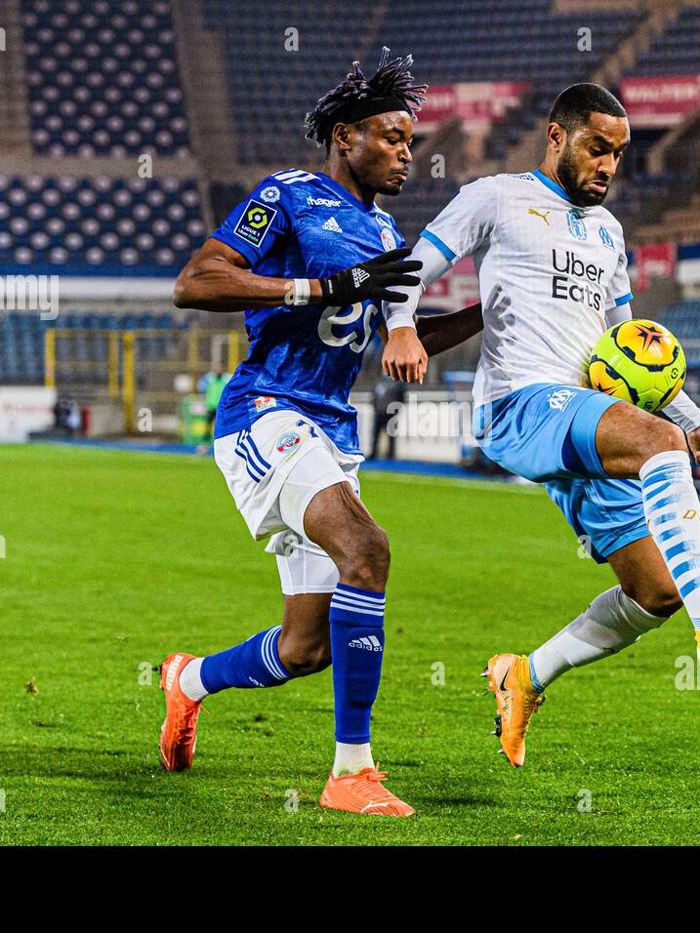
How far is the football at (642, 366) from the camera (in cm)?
514.1
